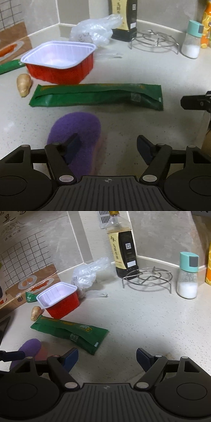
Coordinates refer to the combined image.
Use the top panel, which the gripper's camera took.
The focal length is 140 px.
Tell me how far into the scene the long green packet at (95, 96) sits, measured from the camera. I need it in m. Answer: I'd estimate 0.237 m.
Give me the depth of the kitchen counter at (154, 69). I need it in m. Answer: The kitchen counter at (154, 69) sits about 0.320 m away.
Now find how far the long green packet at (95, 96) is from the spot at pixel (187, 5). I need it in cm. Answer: Somewhere around 43.1 cm.
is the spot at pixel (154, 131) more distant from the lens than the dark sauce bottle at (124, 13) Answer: No
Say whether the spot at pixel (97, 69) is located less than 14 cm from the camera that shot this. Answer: No
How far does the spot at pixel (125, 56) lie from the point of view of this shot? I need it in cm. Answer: Approximately 36.6 cm.
